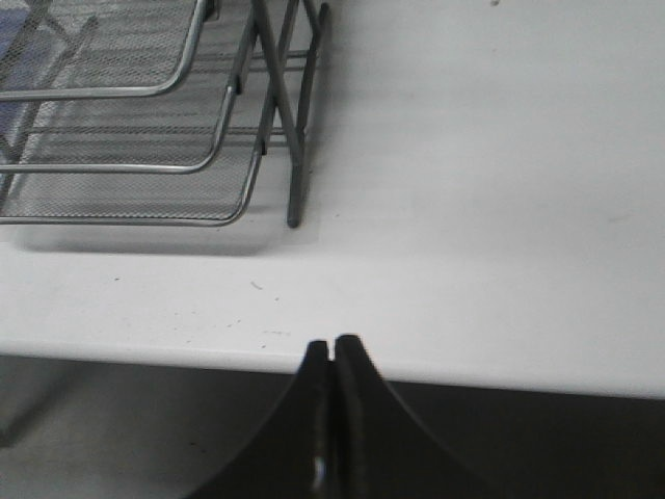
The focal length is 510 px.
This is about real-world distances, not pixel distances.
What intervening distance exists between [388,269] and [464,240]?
0.06 metres

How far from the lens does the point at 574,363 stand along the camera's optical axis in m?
0.33

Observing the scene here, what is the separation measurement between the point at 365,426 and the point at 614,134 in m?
0.42

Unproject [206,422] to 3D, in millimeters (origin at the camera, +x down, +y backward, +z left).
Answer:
(391, -1087, 260)

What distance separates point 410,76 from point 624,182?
20.6 centimetres

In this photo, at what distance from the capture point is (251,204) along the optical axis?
43.6cm

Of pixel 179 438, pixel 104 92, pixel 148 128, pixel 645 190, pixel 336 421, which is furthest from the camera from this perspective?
pixel 179 438

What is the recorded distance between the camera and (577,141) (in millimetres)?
417

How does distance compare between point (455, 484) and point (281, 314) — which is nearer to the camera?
point (455, 484)

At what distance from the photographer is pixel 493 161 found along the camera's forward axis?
1.378ft

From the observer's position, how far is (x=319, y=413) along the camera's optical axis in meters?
0.08

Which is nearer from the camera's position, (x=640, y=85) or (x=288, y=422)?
(x=288, y=422)

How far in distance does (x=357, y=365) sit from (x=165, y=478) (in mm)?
1117

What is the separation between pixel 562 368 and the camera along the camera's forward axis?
330 mm

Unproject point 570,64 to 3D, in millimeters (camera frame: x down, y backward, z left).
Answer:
(-154, -460, -215)

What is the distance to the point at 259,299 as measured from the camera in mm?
389

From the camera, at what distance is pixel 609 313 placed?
0.34 metres

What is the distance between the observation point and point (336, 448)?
90mm

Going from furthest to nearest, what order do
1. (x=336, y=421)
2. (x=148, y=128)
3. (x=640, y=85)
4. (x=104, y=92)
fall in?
(x=148, y=128), (x=640, y=85), (x=104, y=92), (x=336, y=421)

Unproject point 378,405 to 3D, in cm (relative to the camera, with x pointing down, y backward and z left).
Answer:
(2.7, -8.2, -0.8)

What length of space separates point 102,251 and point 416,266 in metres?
0.26

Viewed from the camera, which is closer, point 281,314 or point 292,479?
point 292,479

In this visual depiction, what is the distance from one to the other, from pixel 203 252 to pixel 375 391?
0.35m
